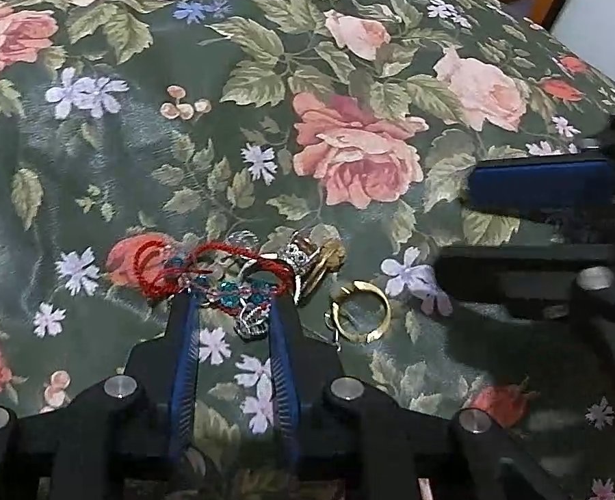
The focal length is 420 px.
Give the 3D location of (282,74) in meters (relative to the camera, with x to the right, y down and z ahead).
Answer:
(-0.009, -0.072, 0.163)

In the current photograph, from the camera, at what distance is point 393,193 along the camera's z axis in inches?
6.11

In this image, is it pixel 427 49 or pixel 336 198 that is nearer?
pixel 336 198

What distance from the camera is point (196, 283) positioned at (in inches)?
5.02

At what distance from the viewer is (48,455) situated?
59 mm

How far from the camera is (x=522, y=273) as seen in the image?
97 mm

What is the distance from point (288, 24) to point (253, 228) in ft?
0.32

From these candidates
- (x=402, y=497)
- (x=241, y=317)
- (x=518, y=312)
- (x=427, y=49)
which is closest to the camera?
(x=402, y=497)

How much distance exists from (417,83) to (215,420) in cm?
15.8

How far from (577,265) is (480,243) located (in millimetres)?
54

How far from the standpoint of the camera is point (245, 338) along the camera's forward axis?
0.12 metres

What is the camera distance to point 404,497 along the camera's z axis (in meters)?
0.06

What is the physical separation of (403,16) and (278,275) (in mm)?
161

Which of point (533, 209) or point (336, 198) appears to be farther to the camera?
point (336, 198)

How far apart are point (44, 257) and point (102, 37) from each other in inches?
3.55

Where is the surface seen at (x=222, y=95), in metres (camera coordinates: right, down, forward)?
(-0.031, -0.058, 0.147)

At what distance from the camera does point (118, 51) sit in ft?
0.44

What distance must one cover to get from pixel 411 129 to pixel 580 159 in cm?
7.3

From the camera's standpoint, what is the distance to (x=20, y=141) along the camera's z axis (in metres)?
0.11

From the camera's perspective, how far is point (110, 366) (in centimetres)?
10.5

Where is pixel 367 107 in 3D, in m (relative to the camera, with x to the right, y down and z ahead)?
(0.027, -0.060, 0.172)

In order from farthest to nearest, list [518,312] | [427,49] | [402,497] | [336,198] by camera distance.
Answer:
[427,49], [336,198], [518,312], [402,497]

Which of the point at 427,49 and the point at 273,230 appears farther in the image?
the point at 427,49
